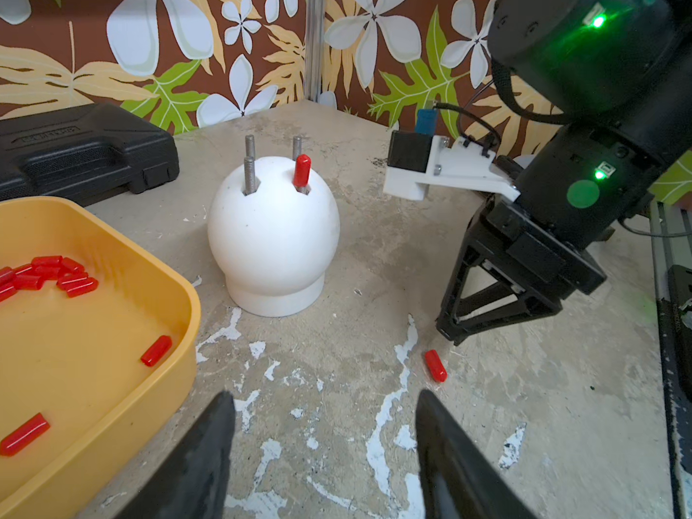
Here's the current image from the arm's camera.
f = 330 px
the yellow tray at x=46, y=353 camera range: 25.0 cm
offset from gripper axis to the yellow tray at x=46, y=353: left: 21.5 cm, down: 10.7 cm
